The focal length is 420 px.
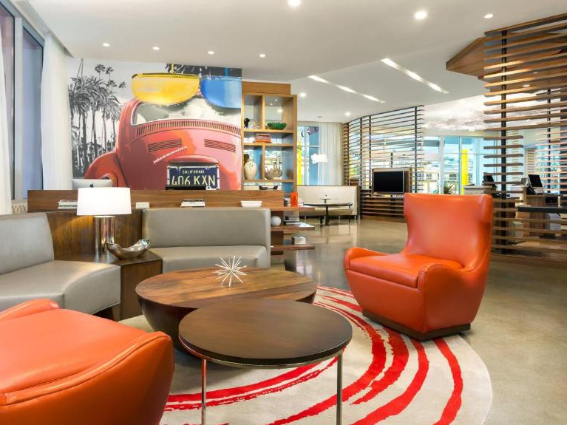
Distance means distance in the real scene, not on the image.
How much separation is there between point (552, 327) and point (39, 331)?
3.05m

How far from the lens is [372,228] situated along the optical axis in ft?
31.7

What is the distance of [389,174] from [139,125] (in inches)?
278

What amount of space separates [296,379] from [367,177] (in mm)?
10721

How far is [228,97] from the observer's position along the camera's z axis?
22.8 feet

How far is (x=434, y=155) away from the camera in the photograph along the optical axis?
1376 centimetres

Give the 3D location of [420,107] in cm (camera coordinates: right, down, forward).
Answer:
(358, -273, 1083)

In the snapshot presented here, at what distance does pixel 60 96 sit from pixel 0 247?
395 centimetres

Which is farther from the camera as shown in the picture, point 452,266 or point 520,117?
point 520,117

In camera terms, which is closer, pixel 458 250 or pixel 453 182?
pixel 458 250

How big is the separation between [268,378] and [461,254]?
1615 mm

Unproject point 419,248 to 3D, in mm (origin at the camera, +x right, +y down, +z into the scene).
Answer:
(1042, 275, 3211)

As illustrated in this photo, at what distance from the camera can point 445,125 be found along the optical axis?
1310 centimetres

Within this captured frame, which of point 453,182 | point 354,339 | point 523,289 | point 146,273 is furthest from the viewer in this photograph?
point 453,182

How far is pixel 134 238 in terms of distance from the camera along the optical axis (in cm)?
393

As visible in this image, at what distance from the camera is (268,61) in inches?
260

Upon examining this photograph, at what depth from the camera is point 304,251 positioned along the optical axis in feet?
20.3

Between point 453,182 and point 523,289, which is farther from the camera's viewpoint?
point 453,182

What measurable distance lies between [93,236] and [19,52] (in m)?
2.75

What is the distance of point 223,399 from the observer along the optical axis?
191 centimetres

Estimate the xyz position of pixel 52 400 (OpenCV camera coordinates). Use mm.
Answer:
(-565, 460, 1057)

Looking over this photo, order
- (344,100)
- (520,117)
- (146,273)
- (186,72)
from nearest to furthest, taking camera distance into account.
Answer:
(146,273) → (520,117) → (186,72) → (344,100)

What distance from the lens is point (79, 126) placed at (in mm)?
6383
